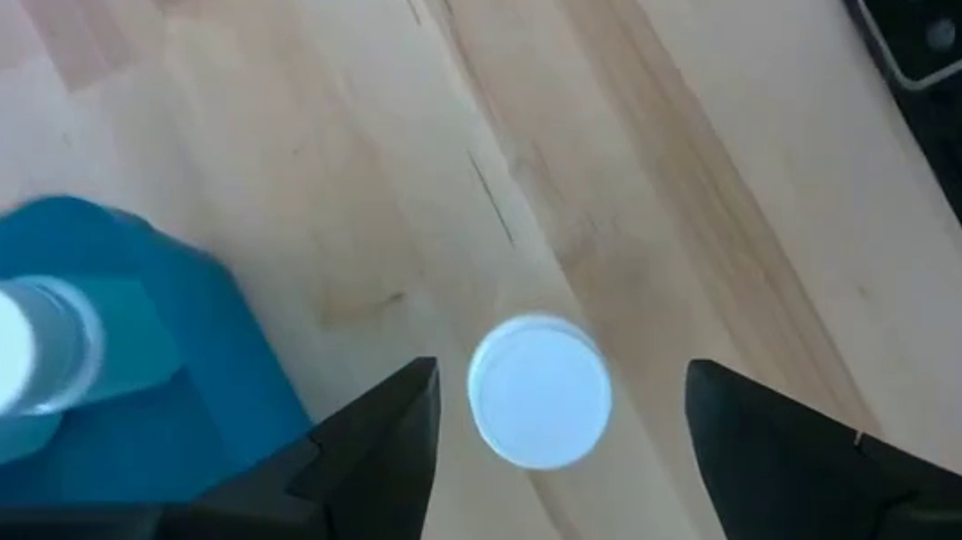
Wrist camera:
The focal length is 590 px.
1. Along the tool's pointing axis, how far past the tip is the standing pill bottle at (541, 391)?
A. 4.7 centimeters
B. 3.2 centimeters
B
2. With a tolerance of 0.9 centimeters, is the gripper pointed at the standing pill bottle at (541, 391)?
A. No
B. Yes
A
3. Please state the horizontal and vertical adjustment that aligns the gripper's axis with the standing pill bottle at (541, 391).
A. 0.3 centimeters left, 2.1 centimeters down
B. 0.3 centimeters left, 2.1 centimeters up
A
